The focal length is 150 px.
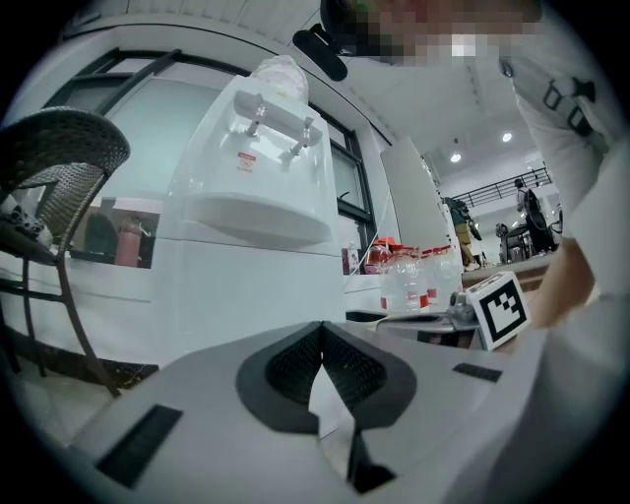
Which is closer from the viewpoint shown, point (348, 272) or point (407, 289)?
point (407, 289)

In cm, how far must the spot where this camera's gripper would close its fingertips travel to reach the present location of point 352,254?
84.1

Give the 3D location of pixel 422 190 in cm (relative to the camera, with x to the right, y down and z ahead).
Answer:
(97.5, -55.5, 117.2)

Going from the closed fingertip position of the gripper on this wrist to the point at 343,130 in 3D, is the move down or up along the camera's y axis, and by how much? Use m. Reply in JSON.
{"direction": "up", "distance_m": 1.821}

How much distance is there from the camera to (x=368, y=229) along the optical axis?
5.122 feet

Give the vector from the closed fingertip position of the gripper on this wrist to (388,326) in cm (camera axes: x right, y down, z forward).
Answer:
(8.6, 5.0, 6.6)

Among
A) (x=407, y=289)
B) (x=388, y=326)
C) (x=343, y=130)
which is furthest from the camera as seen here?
(x=343, y=130)

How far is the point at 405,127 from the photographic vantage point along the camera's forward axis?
2058 mm

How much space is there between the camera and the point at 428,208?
113.5 cm

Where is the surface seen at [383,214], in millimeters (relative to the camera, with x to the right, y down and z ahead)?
(672, -369, 1450)

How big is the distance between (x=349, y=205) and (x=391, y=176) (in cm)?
56.3

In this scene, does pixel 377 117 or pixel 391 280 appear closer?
pixel 391 280

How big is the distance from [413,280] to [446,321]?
58.8cm

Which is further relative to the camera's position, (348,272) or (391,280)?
(348,272)

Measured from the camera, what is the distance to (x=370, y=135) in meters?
1.657

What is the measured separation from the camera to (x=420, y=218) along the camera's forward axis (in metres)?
1.188

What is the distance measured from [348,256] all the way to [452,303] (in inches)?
29.27

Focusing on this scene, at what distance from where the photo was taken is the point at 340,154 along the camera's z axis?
1.636 m

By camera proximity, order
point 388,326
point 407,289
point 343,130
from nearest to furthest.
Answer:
point 388,326 < point 407,289 < point 343,130

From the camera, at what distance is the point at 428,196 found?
1138mm

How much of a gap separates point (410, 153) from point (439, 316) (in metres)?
1.724

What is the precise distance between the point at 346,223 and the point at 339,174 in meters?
0.624

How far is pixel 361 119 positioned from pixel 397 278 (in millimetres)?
2428

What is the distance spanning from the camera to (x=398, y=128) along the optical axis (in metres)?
2.099

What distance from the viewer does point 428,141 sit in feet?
7.182

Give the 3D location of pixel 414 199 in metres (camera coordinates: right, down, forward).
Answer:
(0.914, -0.478, 1.229)
